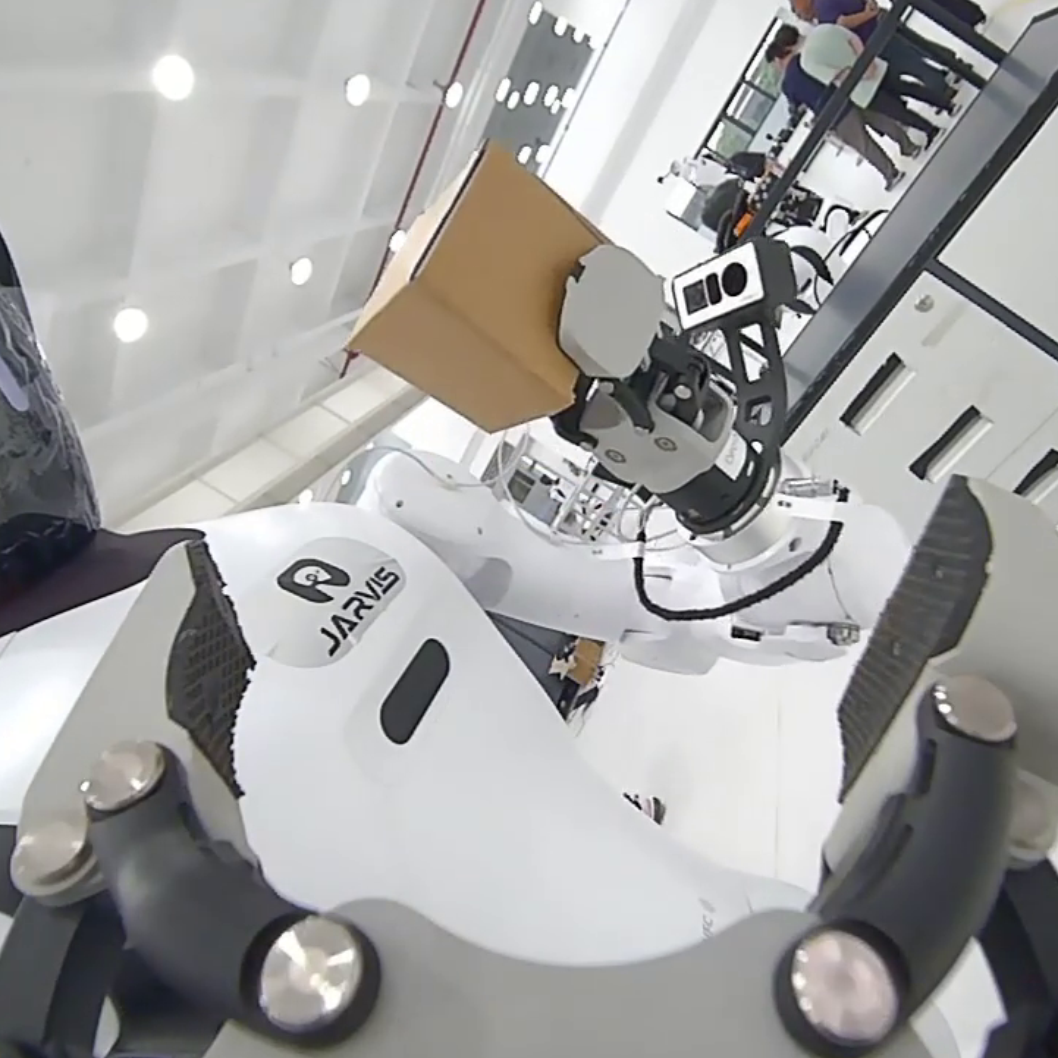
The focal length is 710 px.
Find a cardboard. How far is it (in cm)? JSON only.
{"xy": [461, 317], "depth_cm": 27.0}
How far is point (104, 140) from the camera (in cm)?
385.8
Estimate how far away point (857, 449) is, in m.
1.123
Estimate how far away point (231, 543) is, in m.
0.385
